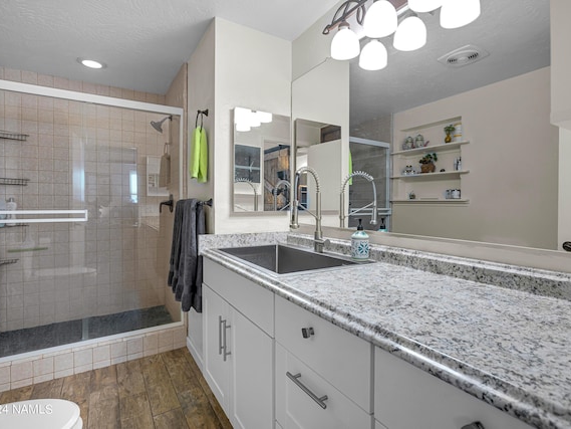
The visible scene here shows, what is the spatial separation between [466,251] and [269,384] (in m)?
0.89

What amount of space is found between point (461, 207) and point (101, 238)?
2.66 m

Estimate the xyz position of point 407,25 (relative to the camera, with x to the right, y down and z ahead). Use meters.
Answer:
(0.55, -0.85, 1.38)

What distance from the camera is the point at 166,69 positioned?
2689 mm

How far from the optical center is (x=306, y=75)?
6.78 ft

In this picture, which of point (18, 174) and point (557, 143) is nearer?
point (557, 143)

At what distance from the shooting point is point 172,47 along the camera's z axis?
231 centimetres

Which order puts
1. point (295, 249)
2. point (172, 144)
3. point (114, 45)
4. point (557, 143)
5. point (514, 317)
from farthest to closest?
point (172, 144) > point (114, 45) > point (295, 249) > point (557, 143) > point (514, 317)

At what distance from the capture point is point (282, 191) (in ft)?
7.15

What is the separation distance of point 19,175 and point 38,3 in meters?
1.22

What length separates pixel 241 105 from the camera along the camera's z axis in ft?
6.64

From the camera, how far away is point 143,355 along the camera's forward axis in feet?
7.65

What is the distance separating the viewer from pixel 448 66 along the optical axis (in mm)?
1244

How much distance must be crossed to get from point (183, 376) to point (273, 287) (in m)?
1.44

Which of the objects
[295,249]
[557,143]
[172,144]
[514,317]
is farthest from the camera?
[172,144]

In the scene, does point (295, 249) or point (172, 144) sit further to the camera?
point (172, 144)

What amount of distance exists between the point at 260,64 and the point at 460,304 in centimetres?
190

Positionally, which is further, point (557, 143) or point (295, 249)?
point (295, 249)

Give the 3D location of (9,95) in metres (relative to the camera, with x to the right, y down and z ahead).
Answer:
(-2.01, -0.86, 2.29)

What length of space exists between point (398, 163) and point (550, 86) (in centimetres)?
61

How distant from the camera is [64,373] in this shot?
212 centimetres

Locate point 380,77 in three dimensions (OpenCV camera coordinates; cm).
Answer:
(49, -71, 158)

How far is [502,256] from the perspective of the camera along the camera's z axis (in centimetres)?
107
